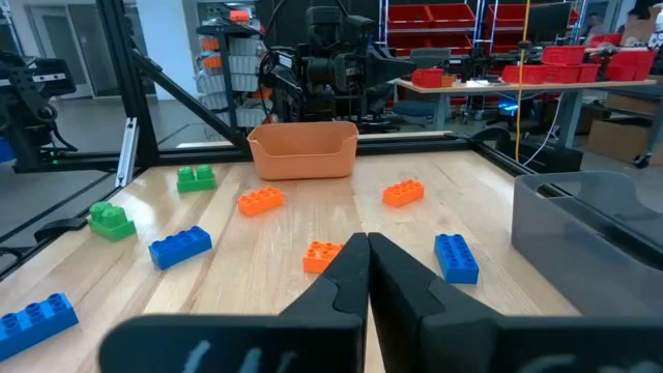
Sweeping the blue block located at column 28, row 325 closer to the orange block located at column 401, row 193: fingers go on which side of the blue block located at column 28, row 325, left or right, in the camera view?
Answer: Left.
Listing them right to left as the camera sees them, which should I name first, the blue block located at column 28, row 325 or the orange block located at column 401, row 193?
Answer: The orange block.
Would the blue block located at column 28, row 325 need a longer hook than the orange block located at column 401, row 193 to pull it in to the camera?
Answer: No.
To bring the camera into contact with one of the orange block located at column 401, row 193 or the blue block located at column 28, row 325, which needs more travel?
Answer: The orange block.
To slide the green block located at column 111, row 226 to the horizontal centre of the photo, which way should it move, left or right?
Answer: Right.
